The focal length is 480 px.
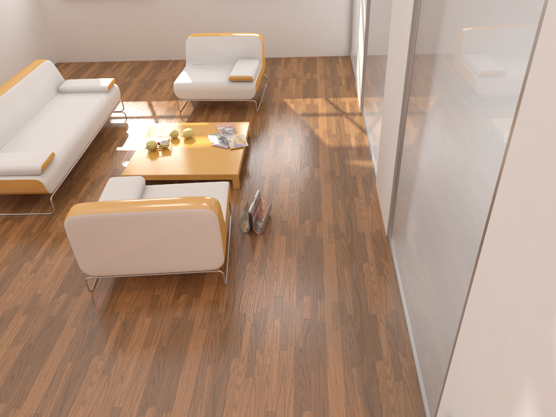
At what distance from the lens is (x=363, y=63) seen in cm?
505

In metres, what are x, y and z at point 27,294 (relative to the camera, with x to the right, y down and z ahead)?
(-1.66, 0.57, 3.20)

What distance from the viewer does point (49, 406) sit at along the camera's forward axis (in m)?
2.51

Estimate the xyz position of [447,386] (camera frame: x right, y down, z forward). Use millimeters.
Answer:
(691, 726, 1966)

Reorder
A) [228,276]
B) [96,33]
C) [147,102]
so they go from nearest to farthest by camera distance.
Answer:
[228,276] < [147,102] < [96,33]

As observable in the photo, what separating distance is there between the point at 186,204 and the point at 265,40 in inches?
181

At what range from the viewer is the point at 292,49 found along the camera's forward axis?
22.3 ft

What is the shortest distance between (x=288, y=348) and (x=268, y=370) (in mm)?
184

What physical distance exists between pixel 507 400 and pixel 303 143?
3.60 meters

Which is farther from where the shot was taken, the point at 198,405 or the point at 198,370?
the point at 198,370

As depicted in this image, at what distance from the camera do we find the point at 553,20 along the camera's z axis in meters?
1.10

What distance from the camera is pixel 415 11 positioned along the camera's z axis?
2573mm

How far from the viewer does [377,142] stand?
414 cm

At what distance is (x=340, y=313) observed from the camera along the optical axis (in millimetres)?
2952

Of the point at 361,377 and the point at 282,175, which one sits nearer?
the point at 361,377

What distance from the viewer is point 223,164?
4175 millimetres

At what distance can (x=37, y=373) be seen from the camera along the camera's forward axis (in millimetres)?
2682

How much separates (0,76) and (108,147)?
2.13 metres

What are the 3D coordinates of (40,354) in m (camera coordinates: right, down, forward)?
(-1.37, 0.85, 2.79)

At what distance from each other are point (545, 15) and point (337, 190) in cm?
292

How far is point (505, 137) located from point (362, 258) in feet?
6.56

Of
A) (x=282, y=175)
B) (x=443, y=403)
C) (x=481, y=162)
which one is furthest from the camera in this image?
(x=282, y=175)
